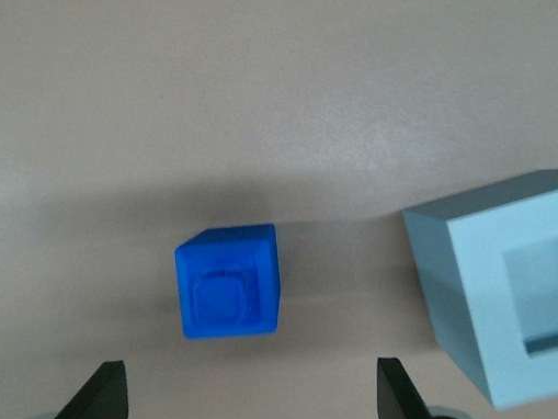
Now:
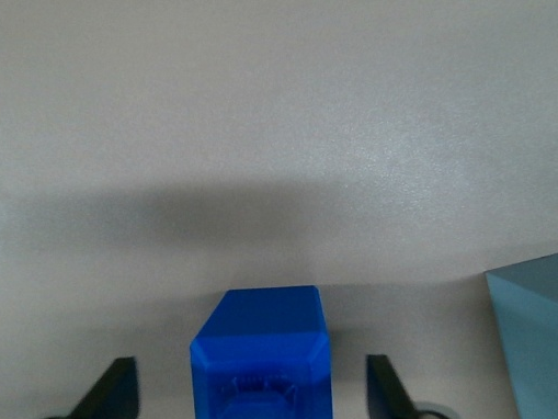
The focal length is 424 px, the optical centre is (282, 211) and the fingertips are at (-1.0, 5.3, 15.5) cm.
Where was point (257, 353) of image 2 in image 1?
[220, 255]
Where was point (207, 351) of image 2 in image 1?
[186, 254]
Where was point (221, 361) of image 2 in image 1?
[195, 259]
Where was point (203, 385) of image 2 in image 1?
[184, 276]
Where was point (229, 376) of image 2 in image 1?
[201, 269]
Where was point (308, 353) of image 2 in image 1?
[255, 253]
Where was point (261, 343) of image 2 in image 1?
[223, 249]
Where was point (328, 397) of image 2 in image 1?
[274, 288]
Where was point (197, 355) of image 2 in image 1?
[179, 257]
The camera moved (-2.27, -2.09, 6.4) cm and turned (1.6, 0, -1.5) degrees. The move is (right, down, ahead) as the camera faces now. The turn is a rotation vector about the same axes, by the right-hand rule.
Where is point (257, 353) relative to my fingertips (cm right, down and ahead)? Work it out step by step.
In image 1: (220, 255)
Lens distortion: small
Without the rotation = (220, 255) rotated by (-1.6, 0, 1.5) degrees = (219, 265)
Disparity in y = 265 - 353 = -88 px
Pixels from centre = 265 - 211 = 54 px
Depth = (focal length * move down - pixels from centre * move ahead) / disparity = (424 * (-2.09) - 54 * 6.4) / (-88) = (-886.16 - 345.6) / (-88) = -1231.76 / (-88) = 14.0 cm
Right of the camera = (x - centre x) * depth / focal length = (257 - 282) * 14.0 / 424 = -0.8 cm
Down from the camera = (y - centre y) * depth / focal length = (353 - 211) * 14.0 / 424 = 4.7 cm
From the fingertips = (right, down, depth) - fingertips = (-0.8, 4.7, 14.0) - (-1.0, 5.3, 15.5) = (0.2, -0.6, -1.5) cm
Between the fingers? yes
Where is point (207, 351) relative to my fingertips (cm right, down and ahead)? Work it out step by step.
In image 1: (186, 254)
Lens distortion: small
Without the rotation = (186, 254) rotated by (-1.6, 0, 1.5) degrees = (184, 263)
Disparity in y = 263 - 351 = -88 px
Pixels from centre = 263 - 211 = 52 px
Depth = (focal length * move down - pixels from centre * move ahead) / disparity = (424 * (-2.09) - 52 * 6.4) / (-88) = (-886.16 - 332.8) / (-88) = -1218.96 / (-88) = 13.9 cm
Right of the camera = (x - centre x) * depth / focal length = (207 - 282) * 13.9 / 424 = -2.5 cm
Down from the camera = (y - centre y) * depth / focal length = (351 - 211) * 13.9 / 424 = 4.6 cm
From the fingertips = (right, down, depth) - fingertips = (-2.5, 4.6, 13.9) - (-1.0, 5.3, 15.5) = (-1.5, -0.7, -1.6) cm
Between the fingers? yes
